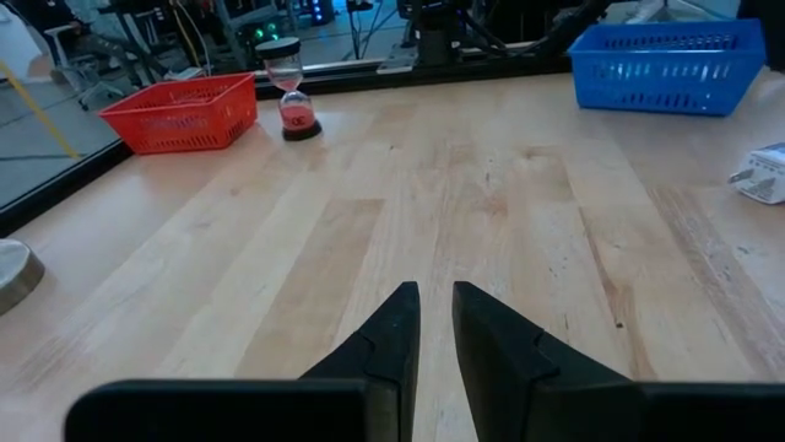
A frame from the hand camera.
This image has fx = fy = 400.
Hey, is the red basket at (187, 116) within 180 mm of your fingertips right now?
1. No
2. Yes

1

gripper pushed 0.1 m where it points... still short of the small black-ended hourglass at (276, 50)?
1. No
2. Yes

2

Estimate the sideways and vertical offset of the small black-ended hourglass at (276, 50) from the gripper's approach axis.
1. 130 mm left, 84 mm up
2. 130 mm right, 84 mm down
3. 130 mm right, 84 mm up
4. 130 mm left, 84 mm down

1

